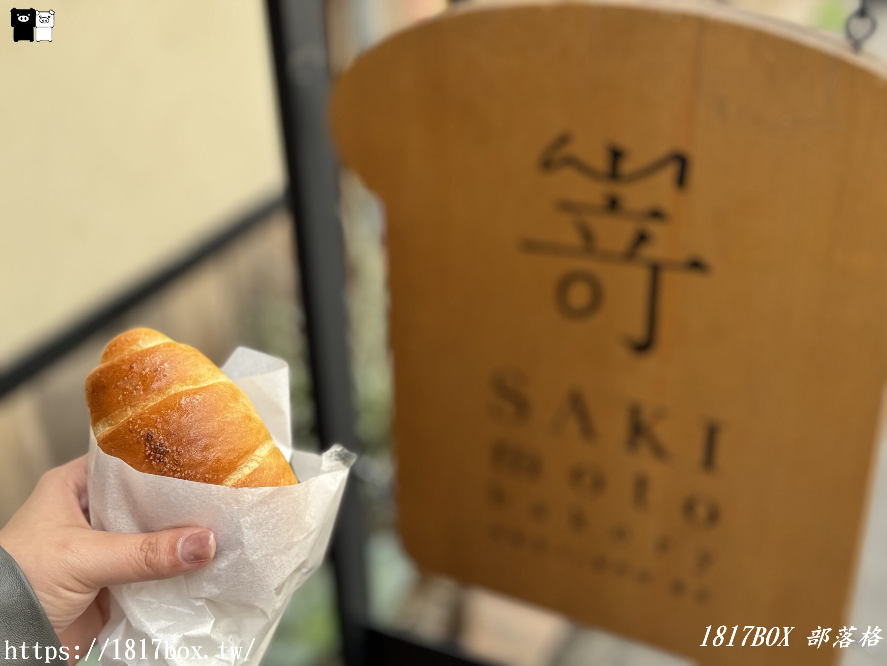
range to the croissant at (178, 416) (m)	0.446
